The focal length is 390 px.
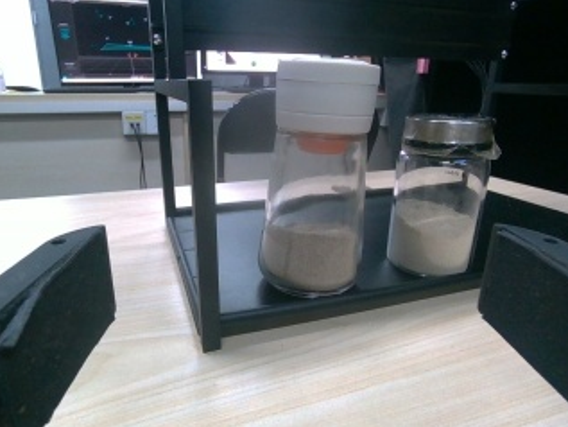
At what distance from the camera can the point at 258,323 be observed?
268mm

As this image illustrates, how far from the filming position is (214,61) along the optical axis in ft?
6.311

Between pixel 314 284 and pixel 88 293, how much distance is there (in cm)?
22.1

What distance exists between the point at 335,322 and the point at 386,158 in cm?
178.0

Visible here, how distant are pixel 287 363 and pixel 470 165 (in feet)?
0.664

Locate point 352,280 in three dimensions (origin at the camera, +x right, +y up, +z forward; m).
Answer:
(0.052, -0.052, 0.306)

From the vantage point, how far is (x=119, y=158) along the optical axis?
156.8cm

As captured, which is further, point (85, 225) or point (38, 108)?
point (38, 108)

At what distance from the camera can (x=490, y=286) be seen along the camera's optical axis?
95mm

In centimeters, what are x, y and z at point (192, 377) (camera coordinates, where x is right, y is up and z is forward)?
(-5.4, -9.6, 22.5)

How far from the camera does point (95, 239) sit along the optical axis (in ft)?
0.285

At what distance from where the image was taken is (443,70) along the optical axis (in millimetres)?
1663

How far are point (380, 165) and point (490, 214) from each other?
154.9cm

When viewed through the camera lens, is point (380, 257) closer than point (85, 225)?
Yes

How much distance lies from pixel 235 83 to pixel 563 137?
140.8 cm

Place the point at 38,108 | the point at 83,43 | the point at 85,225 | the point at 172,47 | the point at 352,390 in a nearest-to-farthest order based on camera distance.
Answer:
1. the point at 352,390
2. the point at 172,47
3. the point at 85,225
4. the point at 38,108
5. the point at 83,43

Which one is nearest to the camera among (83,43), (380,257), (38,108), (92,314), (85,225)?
(92,314)

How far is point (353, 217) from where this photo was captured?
292mm

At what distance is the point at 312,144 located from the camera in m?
0.265

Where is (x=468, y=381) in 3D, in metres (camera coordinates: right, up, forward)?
(0.107, -0.098, 0.234)

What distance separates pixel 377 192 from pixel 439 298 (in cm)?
27.0

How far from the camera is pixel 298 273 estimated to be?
0.290 m

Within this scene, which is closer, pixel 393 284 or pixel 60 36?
pixel 393 284
